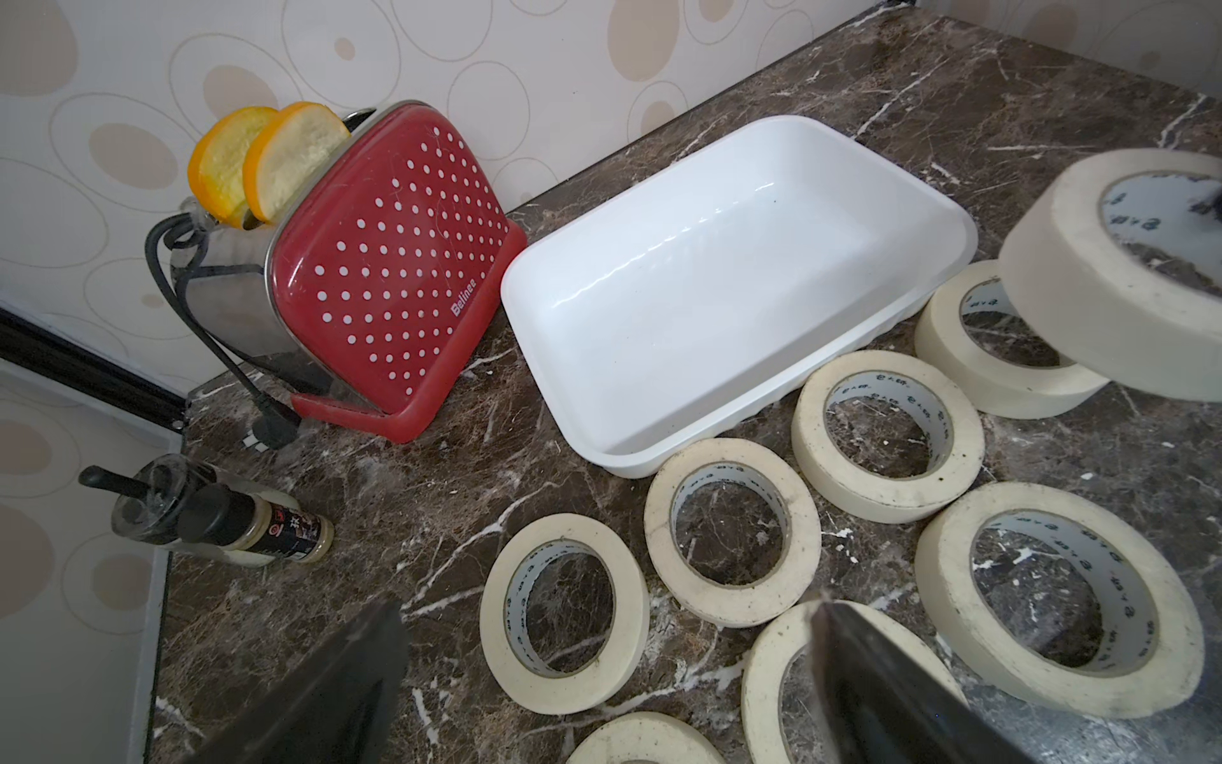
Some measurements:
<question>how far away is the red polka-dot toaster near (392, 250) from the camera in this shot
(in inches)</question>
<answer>The camera is 13.9 in from the red polka-dot toaster near (392, 250).</answer>
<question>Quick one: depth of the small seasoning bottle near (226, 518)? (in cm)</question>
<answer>I'd estimate 31.1 cm.</answer>
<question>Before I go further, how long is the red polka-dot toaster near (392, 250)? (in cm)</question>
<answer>It's 30.5 cm long.</answer>
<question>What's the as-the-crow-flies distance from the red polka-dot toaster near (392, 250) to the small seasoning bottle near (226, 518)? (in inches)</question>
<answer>roughly 8.8 in</answer>
